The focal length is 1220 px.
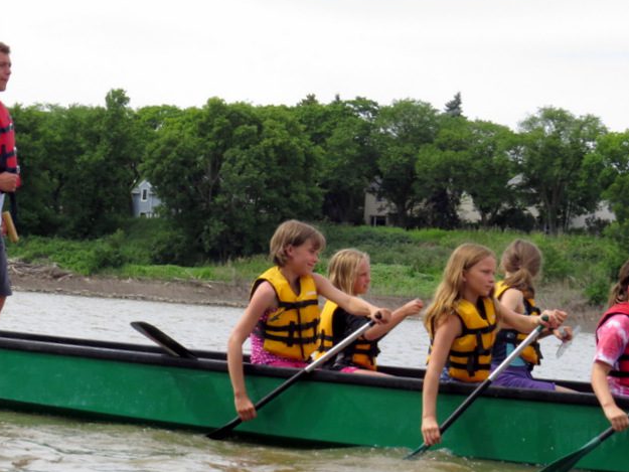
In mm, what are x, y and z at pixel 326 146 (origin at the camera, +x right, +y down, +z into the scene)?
(671, -4980, 67547)

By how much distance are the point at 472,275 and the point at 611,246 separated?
4259 centimetres

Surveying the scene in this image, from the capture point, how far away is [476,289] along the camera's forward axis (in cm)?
597

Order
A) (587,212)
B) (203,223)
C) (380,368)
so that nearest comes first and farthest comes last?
(380,368) → (203,223) → (587,212)

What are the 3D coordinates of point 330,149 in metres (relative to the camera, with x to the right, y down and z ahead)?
(0.88, -4.73, 66.42)

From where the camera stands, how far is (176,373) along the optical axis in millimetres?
6541

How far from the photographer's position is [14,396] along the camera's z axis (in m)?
6.77

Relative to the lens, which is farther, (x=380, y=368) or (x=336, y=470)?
(x=380, y=368)

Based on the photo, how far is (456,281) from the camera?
5.96m

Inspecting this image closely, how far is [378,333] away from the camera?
6419mm

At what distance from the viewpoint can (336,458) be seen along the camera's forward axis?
6072 millimetres

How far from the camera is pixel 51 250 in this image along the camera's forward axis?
49086 millimetres

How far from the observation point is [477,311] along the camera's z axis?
6.04 m

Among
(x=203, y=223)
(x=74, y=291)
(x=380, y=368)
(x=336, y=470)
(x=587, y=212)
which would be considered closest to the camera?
(x=336, y=470)

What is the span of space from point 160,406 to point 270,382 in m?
0.67

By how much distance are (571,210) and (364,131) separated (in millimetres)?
12468

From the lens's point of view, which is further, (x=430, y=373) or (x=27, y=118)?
(x=27, y=118)

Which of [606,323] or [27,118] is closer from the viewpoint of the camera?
[606,323]

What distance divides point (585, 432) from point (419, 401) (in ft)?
2.68

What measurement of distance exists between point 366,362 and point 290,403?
0.60m

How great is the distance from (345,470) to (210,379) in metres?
1.05

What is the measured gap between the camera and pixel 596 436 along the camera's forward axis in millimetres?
5827

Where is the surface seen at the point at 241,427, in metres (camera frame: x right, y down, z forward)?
(-0.39, 1.02, 6.46)
